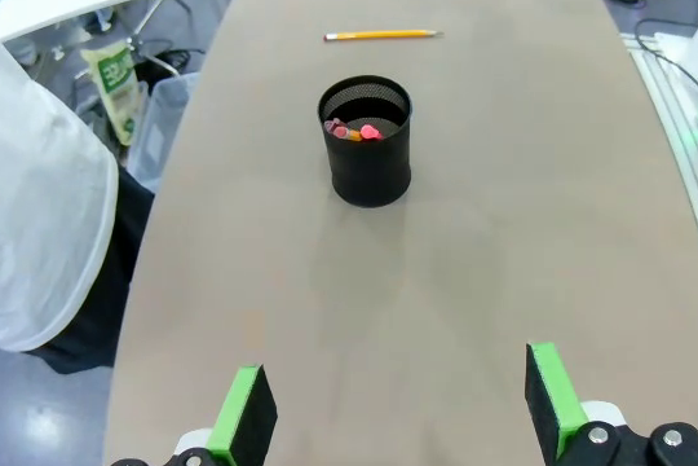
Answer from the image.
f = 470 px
Q1. How wide is the pen holder near (370, 168), for grasping purposes?
[A] 7 cm [B] 4 cm
A1. A

